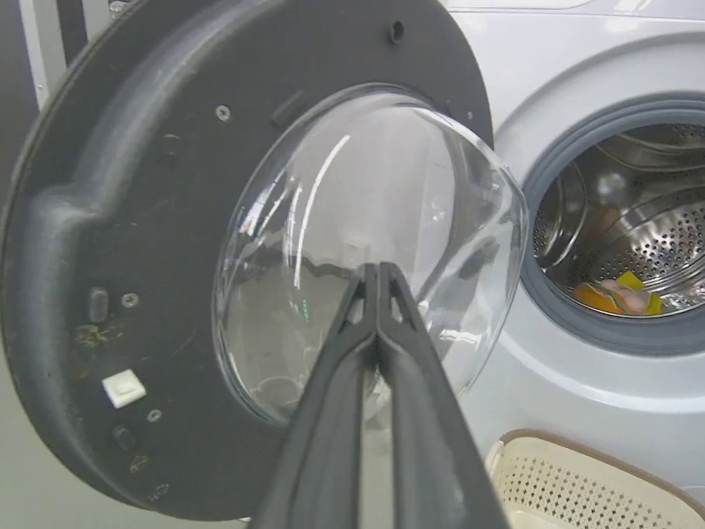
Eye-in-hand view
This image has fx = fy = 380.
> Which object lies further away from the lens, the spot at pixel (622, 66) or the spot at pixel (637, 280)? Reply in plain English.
the spot at pixel (637, 280)
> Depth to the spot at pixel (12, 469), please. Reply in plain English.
That's 685 millimeters.
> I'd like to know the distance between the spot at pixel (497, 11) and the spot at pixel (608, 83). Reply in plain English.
Close to 158 millimeters.
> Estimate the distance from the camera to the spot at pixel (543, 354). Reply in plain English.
Close to 567 millimeters.
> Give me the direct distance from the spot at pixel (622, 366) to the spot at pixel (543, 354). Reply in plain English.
Around 109 millimeters, point to point.
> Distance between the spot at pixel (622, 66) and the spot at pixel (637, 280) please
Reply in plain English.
Looks like 507 millimeters.
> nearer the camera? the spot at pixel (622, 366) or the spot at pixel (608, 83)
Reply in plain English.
The spot at pixel (608, 83) is nearer.
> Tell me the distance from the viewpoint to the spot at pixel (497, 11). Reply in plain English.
The depth is 427 millimeters.
